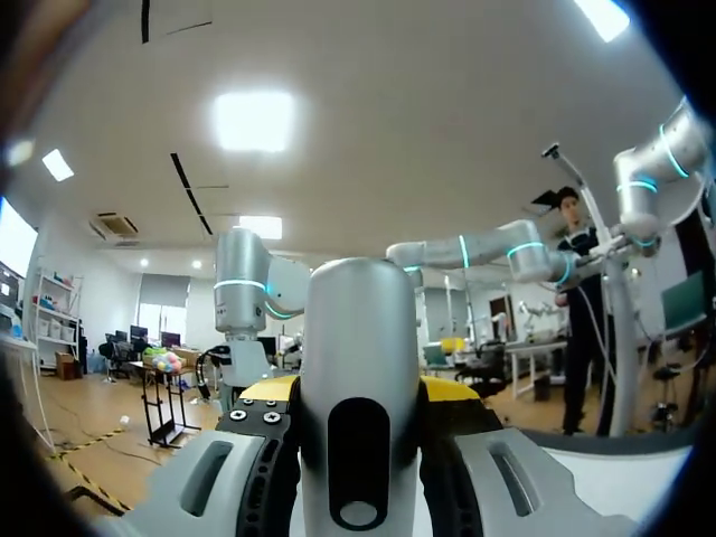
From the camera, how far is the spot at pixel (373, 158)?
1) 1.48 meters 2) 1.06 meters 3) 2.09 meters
3
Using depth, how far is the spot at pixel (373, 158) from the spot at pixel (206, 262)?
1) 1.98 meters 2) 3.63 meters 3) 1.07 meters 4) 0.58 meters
2
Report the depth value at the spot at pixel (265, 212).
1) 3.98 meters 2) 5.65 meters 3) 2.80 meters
3
